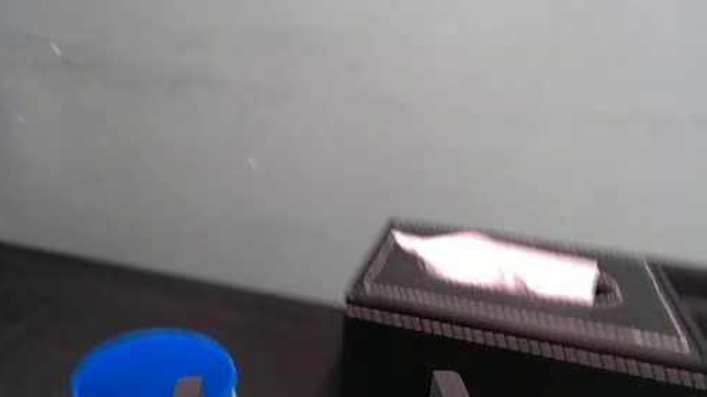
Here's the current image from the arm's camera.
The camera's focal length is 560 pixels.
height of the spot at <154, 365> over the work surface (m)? The spot at <154, 365> is 0.091m above the work surface.
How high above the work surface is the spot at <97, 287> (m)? The spot at <97, 287> is 0.000m above the work surface.
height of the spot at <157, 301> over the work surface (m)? Measured up from the work surface, the spot at <157, 301> is at 0.000m.
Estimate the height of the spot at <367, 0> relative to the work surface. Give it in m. Measured up from the work surface, the spot at <367, 0> is at 0.246m.
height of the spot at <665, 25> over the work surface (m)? Measured up from the work surface, the spot at <665, 25> is at 0.228m.
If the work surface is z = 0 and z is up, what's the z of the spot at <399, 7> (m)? Relative to the work surface, the height of the spot at <399, 7> is 0.239m.
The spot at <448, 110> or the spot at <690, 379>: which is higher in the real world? The one that's higher is the spot at <448, 110>.
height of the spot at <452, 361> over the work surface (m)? Measured up from the work surface, the spot at <452, 361> is at 0.066m.
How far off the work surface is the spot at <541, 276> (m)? The spot at <541, 276> is 0.101m above the work surface.
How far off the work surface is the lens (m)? The camera is 0.248m above the work surface.
